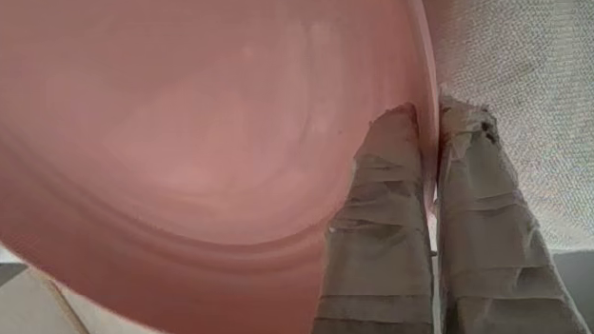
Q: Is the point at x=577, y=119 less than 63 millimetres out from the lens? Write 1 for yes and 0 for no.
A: 0
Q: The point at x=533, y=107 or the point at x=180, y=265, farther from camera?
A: point at x=180, y=265
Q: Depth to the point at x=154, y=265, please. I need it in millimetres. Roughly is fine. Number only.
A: 226
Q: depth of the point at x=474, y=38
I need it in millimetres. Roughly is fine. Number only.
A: 132
